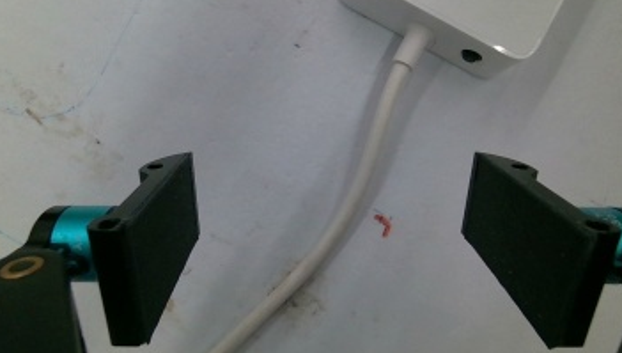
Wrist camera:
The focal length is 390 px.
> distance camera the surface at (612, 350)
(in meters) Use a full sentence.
Along the camera's viewing axis, the surface at (612, 350) is 0.187 m out.
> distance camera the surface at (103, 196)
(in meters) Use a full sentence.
Along the camera's viewing axis, the surface at (103, 196) is 0.178 m out.
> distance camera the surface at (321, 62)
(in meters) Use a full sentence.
Along the camera's viewing axis, the surface at (321, 62) is 0.181 m out.
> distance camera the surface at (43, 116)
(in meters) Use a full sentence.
Along the camera's viewing axis, the surface at (43, 116) is 0.177 m out.
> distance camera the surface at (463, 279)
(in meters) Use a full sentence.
Along the camera's viewing axis, the surface at (463, 279) is 0.184 m out.
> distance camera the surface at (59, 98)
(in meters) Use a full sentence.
Along the camera's viewing axis, the surface at (59, 98) is 0.178 m out.
